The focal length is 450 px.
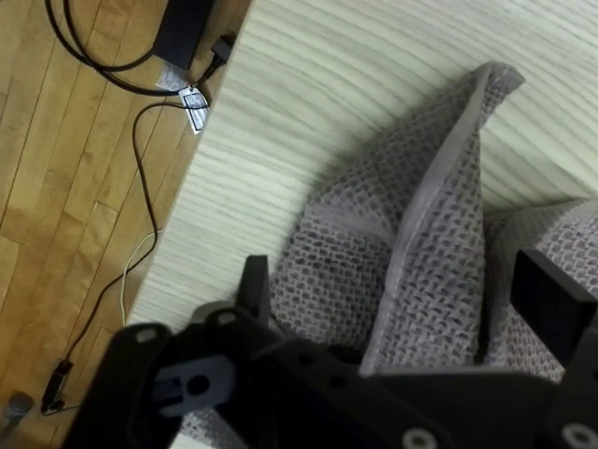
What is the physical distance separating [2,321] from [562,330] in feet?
4.340

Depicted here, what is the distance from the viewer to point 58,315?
44.49 inches

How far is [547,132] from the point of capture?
205 mm

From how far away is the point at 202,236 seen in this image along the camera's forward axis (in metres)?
0.231

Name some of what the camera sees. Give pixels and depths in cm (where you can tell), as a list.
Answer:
- crumpled brown-grey waffle cloth (431, 262): 16.4 cm
- cable (143, 180)

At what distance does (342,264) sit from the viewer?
22.2 cm

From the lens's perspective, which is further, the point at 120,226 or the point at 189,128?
the point at 120,226

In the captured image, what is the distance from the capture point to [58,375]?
1.183m

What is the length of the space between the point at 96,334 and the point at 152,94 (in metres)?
0.619

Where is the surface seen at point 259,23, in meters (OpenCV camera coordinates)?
(-0.017, -0.086, 0.194)

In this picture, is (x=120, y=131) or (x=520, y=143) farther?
(x=120, y=131)

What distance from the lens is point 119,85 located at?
914 mm

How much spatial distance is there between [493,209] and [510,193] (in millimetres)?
11

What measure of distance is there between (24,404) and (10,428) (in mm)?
74

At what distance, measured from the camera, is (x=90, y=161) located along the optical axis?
97.8cm

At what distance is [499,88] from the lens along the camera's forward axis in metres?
0.189

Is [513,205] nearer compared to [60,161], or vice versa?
[513,205]

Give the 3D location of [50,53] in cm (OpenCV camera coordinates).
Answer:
(-49.2, -33.8, 90.6)
